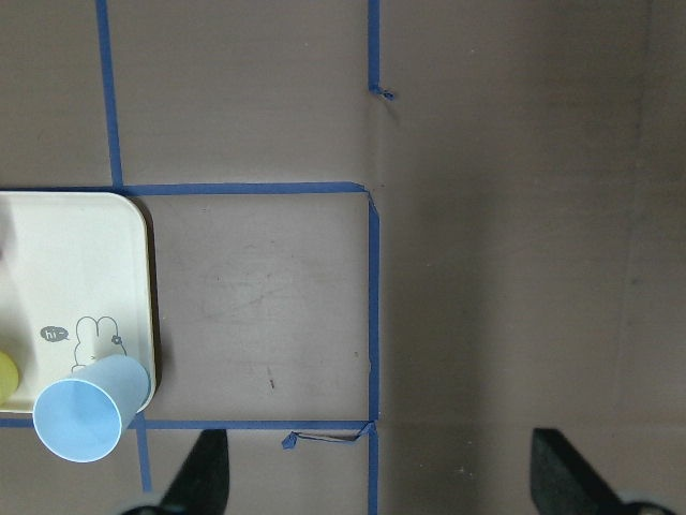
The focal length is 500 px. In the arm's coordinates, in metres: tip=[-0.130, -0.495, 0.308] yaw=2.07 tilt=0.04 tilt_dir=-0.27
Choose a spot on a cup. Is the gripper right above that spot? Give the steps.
Cup: at (84, 412)
Going straight down, the gripper lands at: (369, 273)
Gap right in the picture ≈ -0.273 m
Gap up in the picture ≈ -0.125 m
Picture right, in the arm's axes = (cos(yaw), sin(yaw)) = (cos(2.07), sin(2.07)) = (-0.479, 0.878)
Picture up, in the arm's axes = (-sin(yaw), cos(yaw)) = (-0.878, -0.479)
Move = gap right × picture right + gap up × picture up = -0.273 × (-0.479, 0.878) + (-0.125) × (-0.878, -0.479) = (0.241, -0.180) m
New position = tip + move = (-0.130, -0.495) + (0.241, -0.180) = (0.111, -0.675) m
Distance to move = √(0.241² + (-0.180)²) = 0.301 m
Lined up (within 0.02 m)? 0.301 ≥ 0.02, so no
